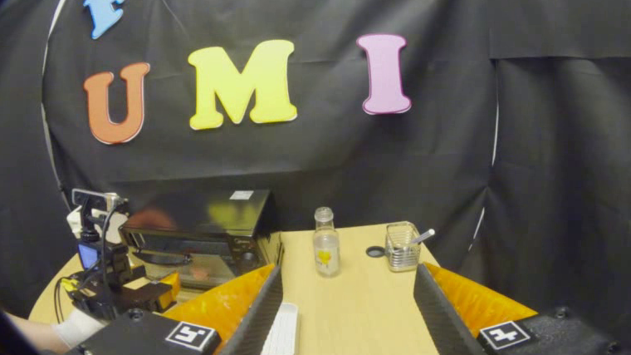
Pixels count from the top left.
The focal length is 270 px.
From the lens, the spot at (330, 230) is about 57.3 cm away.
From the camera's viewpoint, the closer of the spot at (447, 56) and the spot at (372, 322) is the spot at (372, 322).
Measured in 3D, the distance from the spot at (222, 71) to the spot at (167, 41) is 25.6 cm.
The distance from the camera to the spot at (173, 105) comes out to 75.8 cm.
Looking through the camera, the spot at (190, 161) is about 82.3 cm away.
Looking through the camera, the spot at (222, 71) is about 74.8 cm away.
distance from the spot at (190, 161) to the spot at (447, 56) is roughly 96.0 cm
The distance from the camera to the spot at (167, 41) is 68.0 cm.
